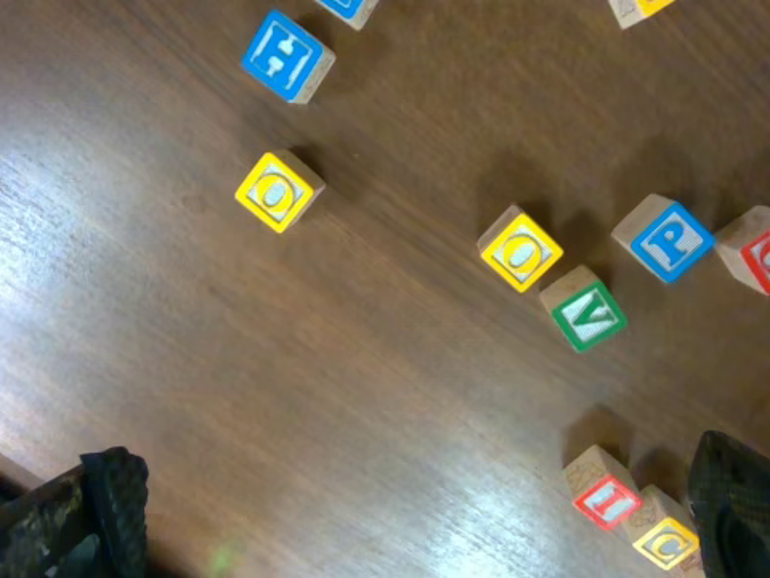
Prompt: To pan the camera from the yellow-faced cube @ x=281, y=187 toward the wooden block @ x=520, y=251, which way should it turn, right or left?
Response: right

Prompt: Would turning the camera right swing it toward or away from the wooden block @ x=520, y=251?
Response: toward

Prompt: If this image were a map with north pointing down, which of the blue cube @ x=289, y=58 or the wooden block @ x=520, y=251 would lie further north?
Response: the wooden block

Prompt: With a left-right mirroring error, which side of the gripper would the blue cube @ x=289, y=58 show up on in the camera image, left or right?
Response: right

